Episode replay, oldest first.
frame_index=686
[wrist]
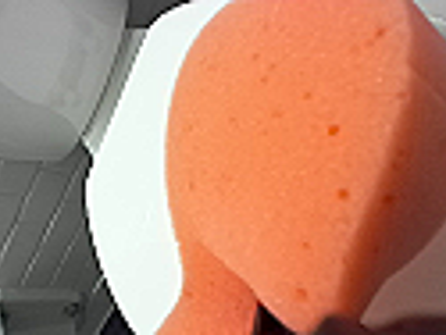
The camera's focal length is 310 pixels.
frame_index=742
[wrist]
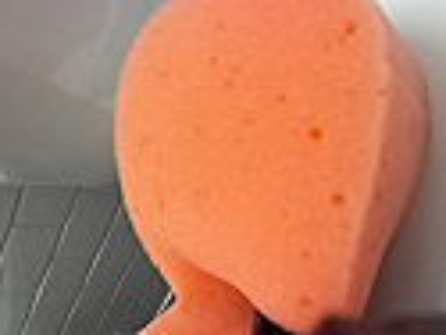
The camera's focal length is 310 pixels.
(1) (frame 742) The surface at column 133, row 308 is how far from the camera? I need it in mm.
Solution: Approx. 737 millimetres.
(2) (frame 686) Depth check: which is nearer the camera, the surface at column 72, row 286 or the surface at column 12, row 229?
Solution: The surface at column 12, row 229.
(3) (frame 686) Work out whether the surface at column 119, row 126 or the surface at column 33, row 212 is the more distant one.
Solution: The surface at column 33, row 212.
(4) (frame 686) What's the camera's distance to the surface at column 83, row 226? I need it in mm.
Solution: Approx. 866 millimetres.
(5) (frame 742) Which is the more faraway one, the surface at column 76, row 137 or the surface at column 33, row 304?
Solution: The surface at column 33, row 304.
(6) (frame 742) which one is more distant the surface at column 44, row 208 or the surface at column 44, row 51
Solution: The surface at column 44, row 208.
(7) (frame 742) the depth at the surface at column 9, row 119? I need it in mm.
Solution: Approx. 260 millimetres.
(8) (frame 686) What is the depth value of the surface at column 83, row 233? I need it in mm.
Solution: Approx. 880 millimetres.
